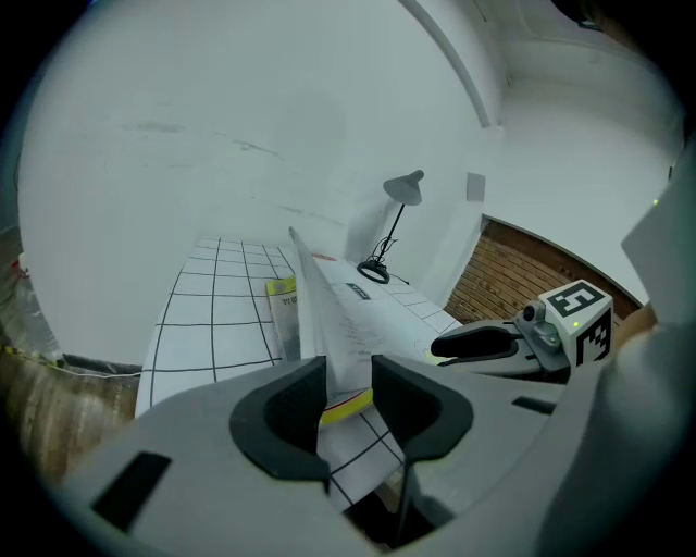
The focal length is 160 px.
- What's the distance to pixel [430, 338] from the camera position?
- 38.5 centimeters.
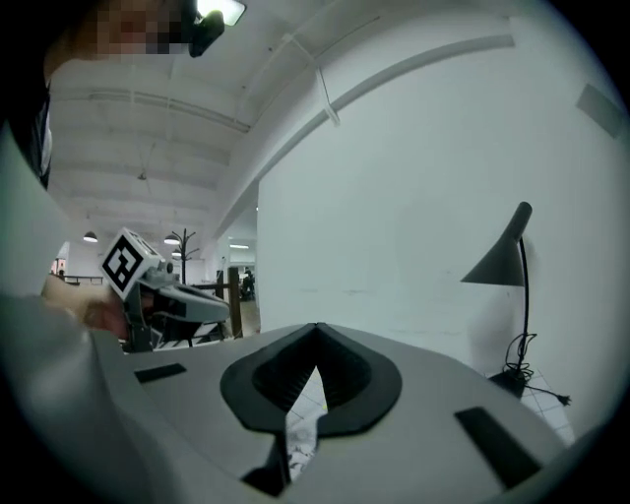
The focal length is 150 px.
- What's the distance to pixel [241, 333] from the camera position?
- 220.2 centimeters.
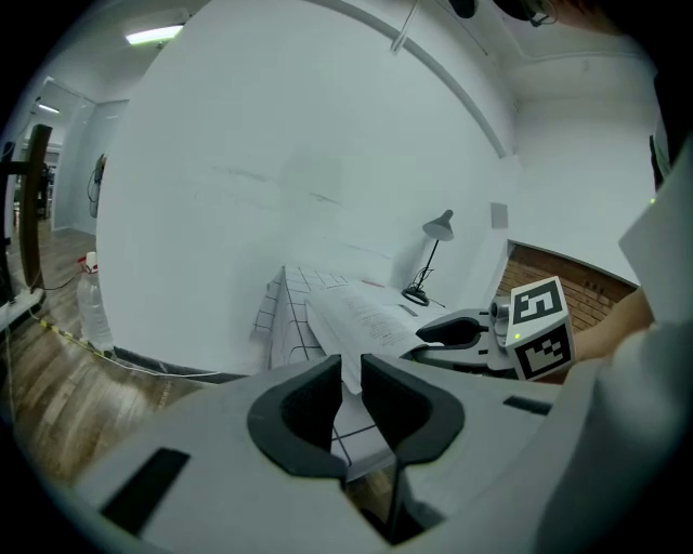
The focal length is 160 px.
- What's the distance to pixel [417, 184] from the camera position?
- 74.2 centimeters.
